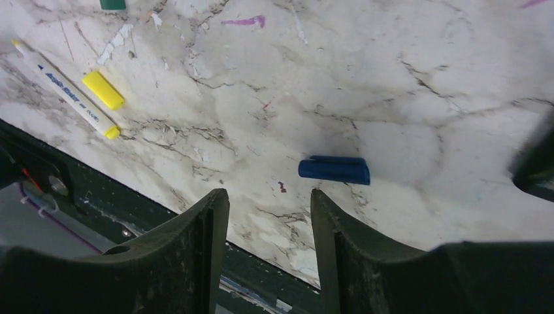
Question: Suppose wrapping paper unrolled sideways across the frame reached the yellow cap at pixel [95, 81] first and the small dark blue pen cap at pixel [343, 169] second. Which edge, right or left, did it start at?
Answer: left

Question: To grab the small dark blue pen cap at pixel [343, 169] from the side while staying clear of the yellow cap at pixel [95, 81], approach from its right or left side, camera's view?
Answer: right

